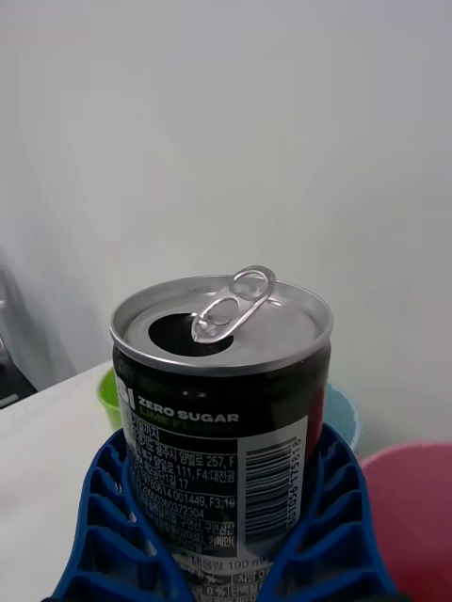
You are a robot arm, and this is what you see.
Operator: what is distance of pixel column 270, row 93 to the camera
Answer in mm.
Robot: 396 millimetres.
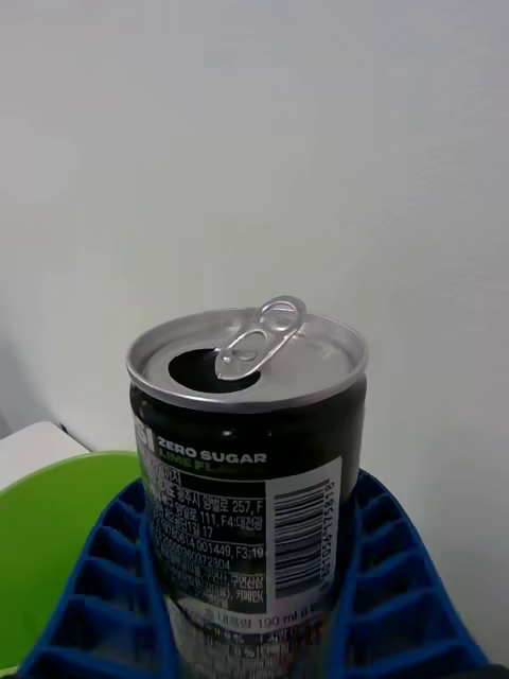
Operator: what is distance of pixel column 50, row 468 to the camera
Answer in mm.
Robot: 334 millimetres.
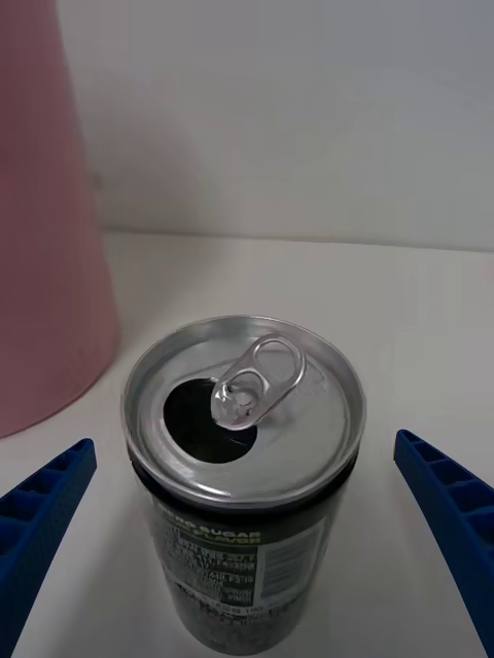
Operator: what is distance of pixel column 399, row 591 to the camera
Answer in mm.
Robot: 147 millimetres.
